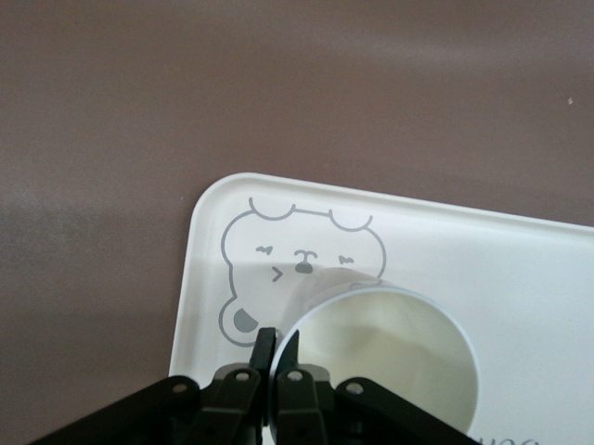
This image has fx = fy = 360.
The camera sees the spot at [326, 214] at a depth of 0.22 m.
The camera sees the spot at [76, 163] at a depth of 0.21 m.
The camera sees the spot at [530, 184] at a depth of 0.24 m.
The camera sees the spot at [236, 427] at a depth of 0.09 m.
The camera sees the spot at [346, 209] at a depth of 0.22 m.
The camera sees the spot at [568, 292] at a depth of 0.24 m.
